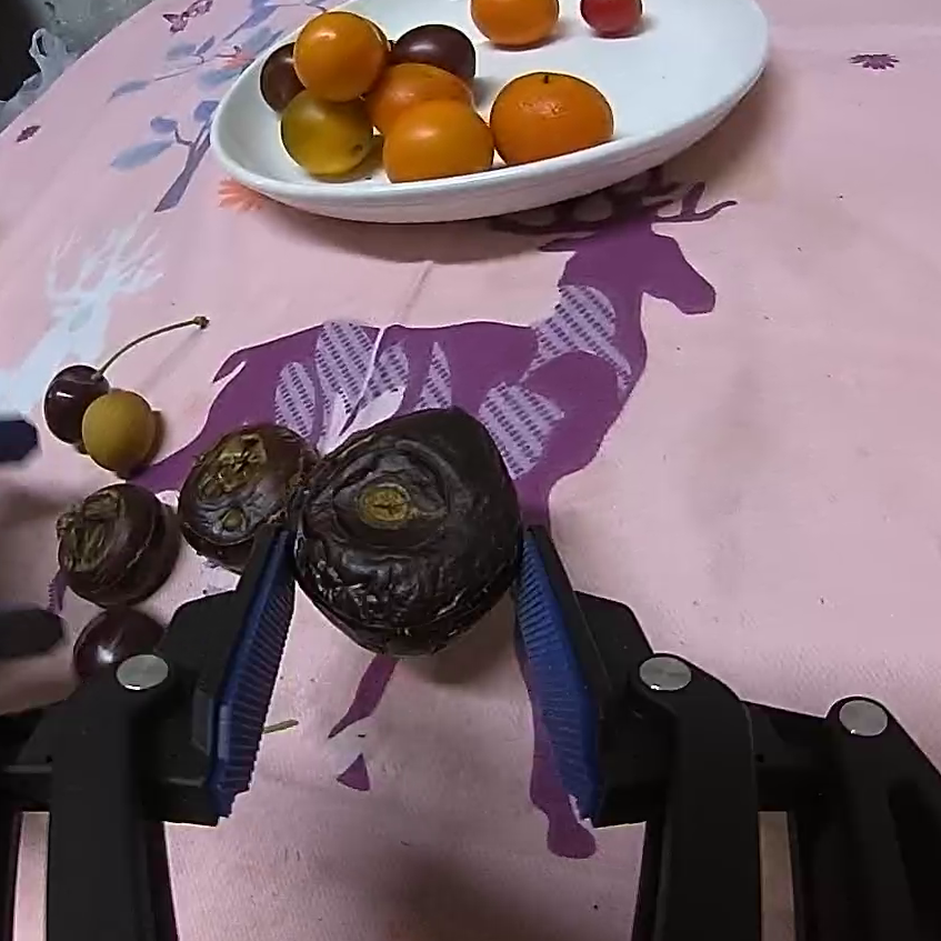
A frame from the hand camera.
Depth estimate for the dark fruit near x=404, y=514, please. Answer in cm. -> ~11.6 cm
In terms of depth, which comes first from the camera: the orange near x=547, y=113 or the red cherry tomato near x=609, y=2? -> The orange
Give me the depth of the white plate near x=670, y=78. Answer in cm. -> ~26.4 cm
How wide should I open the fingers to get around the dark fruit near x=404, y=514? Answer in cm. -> ~4.2 cm
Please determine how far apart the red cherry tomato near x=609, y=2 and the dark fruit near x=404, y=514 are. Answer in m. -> ~0.287 m
